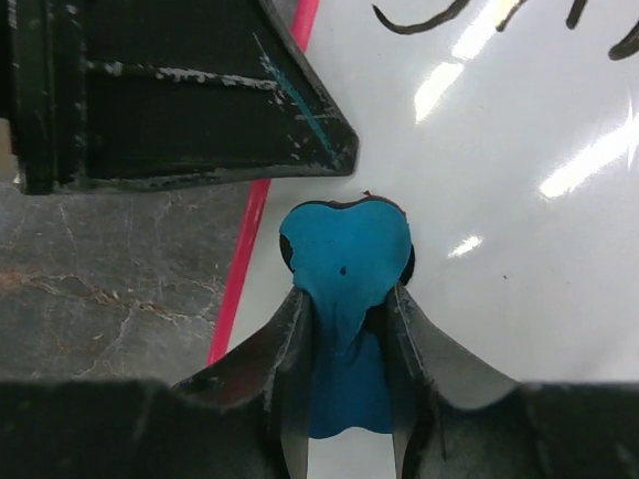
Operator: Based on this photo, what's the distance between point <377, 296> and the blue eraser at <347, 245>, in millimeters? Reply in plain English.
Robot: Approximately 16mm.
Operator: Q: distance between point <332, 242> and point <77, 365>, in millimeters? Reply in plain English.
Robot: Looks like 164mm.
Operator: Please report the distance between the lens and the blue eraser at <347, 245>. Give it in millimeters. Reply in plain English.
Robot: Somewhere near 133mm.
